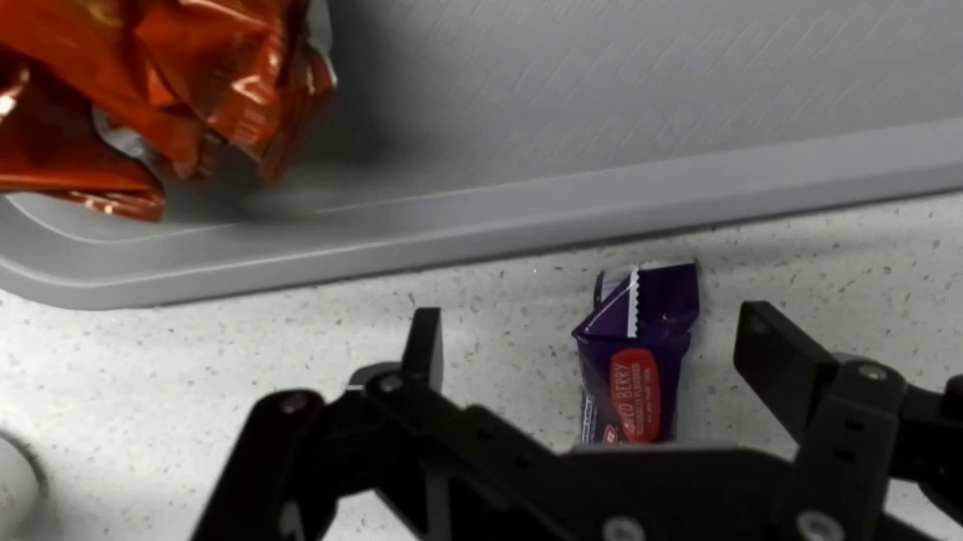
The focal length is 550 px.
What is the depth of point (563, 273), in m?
0.209
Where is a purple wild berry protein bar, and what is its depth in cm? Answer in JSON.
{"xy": [633, 336], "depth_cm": 19.4}
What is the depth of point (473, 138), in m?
0.189
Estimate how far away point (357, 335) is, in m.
0.215
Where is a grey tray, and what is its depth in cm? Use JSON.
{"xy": [550, 122], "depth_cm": 18.8}
